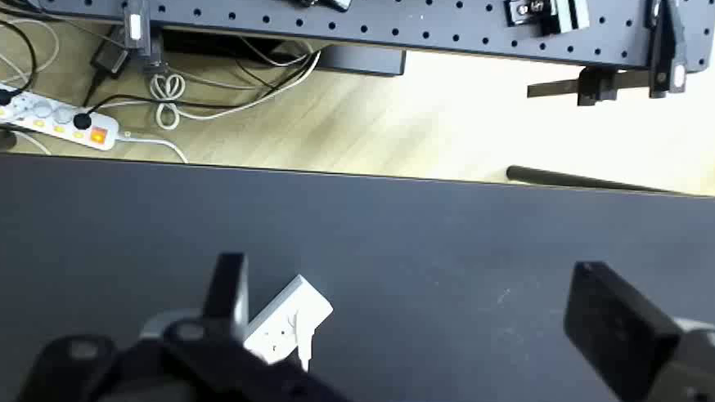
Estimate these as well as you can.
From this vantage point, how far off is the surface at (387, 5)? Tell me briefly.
Roughly 660 millimeters.
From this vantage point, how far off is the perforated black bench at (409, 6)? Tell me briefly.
Roughly 667 millimeters.
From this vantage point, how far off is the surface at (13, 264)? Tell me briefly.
Roughly 632 millimeters.
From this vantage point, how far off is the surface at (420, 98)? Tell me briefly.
Roughly 1555 millimeters.
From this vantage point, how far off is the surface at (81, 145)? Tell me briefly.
Roughly 1285 millimeters.
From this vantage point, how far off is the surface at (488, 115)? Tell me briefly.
Roughly 1608 millimeters.
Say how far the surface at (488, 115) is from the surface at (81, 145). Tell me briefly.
1009 millimeters or so.
